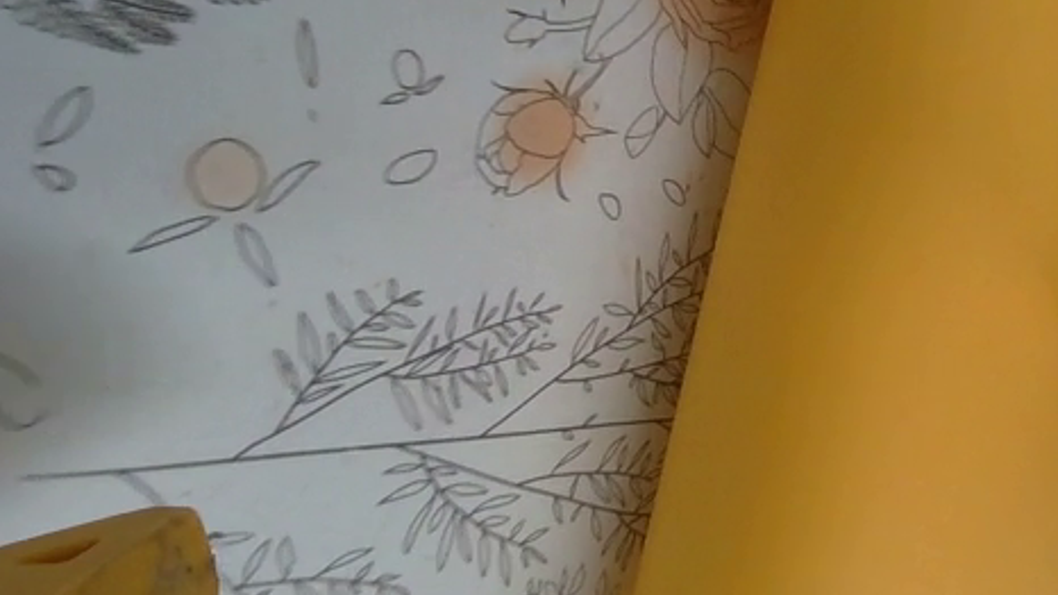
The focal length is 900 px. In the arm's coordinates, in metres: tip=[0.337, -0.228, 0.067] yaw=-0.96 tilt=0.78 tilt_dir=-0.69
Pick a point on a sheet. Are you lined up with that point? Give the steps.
Sheet: pixel (963, 191)
Spot straight below the gripper: (389, 382)
Gap right in the picture ≈ 0.076 m
Gap up in the picture ≈ 0.024 m
Picture right, in the arm's axes = (cos(yaw), sin(yaw)) = (cos(-0.96), sin(-0.96)) = (0.574, -0.819)
Picture up, in the arm's axes = (-sin(yaw), cos(yaw)) = (0.819, 0.574)
Move = gap right × picture right + gap up × picture up = 0.076 × (0.574, -0.819) + 0.024 × (0.819, 0.574) = (0.063, -0.048) m
Target = tip + move = (0.337, -0.228) + (0.063, -0.048) = (0.400, -0.276) m
Length of the move = √(0.063² + (-0.048)²) = 0.079 m
Lined up (within 0.02 m)? 0.079 ≥ 0.02, so no
